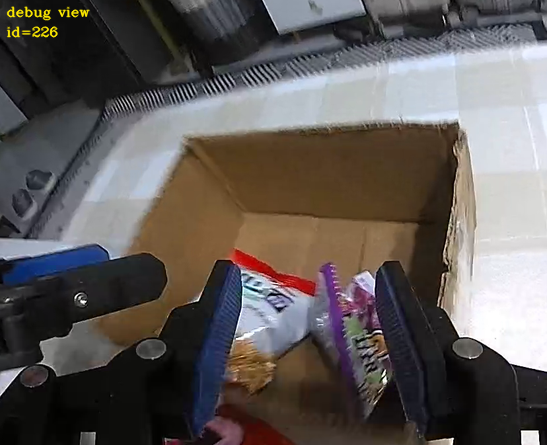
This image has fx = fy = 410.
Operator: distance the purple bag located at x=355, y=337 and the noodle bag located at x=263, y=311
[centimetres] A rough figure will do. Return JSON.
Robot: {"answer_cm": 7}
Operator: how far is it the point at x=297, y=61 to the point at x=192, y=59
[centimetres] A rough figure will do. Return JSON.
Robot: {"answer_cm": 58}
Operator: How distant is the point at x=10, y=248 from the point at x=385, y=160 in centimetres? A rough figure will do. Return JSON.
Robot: {"answer_cm": 80}
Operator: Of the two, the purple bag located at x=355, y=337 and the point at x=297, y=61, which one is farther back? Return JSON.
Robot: {"answer": "point at x=297, y=61"}
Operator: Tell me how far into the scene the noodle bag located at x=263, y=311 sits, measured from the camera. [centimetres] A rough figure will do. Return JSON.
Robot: {"answer_cm": 24}
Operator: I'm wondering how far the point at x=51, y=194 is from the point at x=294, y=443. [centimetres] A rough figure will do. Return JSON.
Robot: {"answer_cm": 178}
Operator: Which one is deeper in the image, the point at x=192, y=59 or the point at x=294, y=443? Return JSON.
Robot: {"answer": "point at x=192, y=59"}
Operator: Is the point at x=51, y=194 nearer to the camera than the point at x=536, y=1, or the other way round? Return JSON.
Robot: {"answer": "point at x=536, y=1"}
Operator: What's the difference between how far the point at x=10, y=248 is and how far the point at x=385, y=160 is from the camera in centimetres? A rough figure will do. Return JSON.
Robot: {"answer_cm": 49}
